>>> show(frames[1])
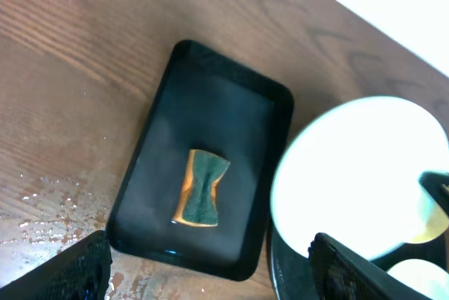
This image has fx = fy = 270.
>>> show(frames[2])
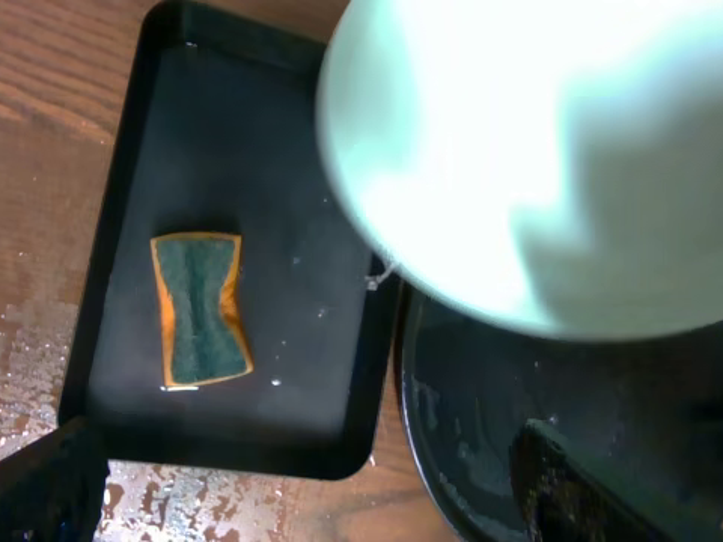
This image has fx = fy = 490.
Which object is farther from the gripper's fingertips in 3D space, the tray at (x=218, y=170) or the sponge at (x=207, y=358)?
the tray
